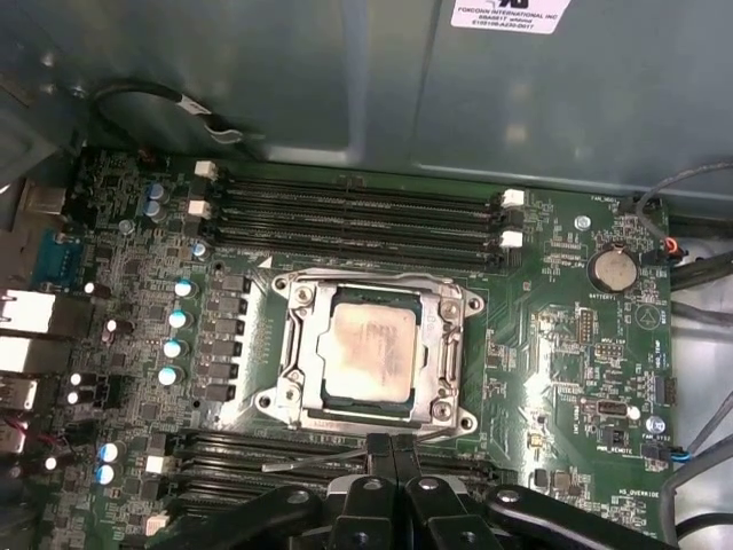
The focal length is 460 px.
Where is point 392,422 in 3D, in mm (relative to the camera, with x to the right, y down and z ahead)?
(13, 64, 205)

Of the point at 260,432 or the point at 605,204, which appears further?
the point at 605,204

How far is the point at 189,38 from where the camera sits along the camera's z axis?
15.3cm

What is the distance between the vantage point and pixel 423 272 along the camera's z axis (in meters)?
0.222

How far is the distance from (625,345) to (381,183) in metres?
0.142

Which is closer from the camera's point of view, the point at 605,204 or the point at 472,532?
the point at 472,532

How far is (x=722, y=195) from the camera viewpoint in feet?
0.725

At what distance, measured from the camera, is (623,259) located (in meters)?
0.218

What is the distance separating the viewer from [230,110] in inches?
7.82

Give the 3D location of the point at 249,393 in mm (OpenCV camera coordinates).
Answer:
(-53, 53, 212)

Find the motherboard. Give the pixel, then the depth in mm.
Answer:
(550, 344), 216 mm

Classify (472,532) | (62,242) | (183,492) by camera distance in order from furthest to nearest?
1. (62,242)
2. (183,492)
3. (472,532)

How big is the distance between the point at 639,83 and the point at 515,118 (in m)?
0.043

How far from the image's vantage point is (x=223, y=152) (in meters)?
0.232

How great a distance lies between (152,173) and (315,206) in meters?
0.087

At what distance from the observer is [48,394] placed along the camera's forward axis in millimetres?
206

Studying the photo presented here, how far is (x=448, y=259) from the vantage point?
0.723 ft

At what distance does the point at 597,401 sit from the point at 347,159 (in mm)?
167
